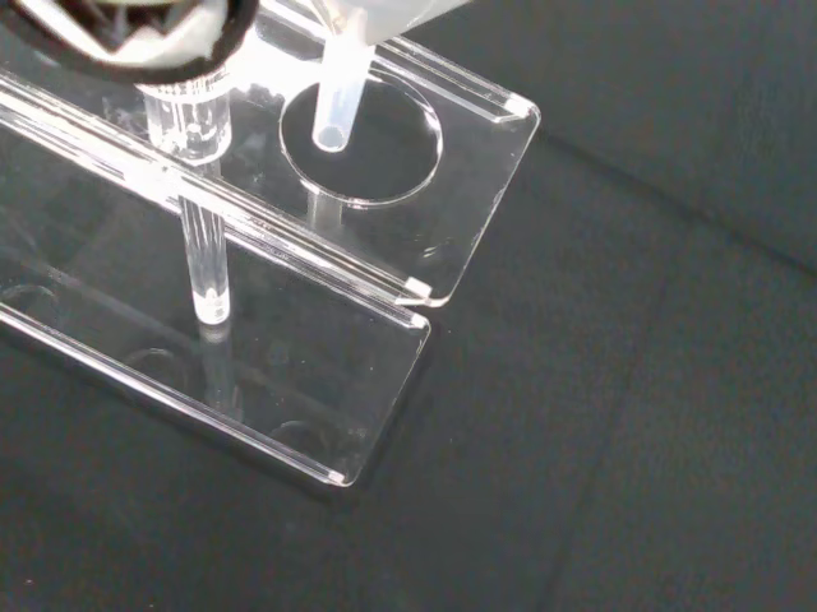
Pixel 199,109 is 19.0 cm above the table.
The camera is 36.6 cm above the table.
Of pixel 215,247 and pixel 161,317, pixel 215,247 is higher.
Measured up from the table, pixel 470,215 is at 18.7 cm.
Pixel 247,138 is 18.7 cm above the table.
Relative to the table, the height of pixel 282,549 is 0.0 cm.
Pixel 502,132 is 18.7 cm above the table.
